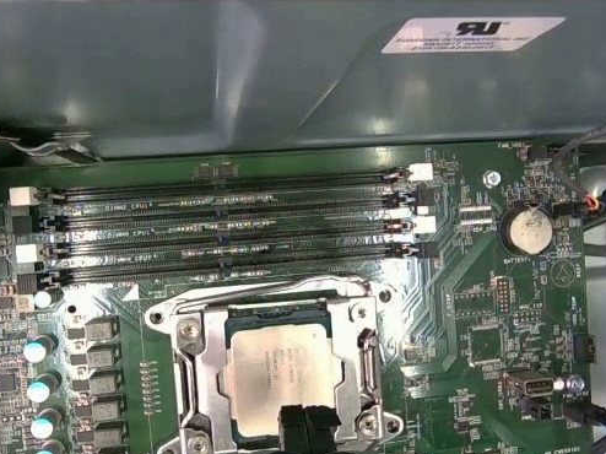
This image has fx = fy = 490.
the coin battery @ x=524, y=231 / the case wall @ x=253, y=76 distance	15.3 cm
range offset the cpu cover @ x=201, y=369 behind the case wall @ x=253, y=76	7.8 cm
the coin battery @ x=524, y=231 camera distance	21.4 cm
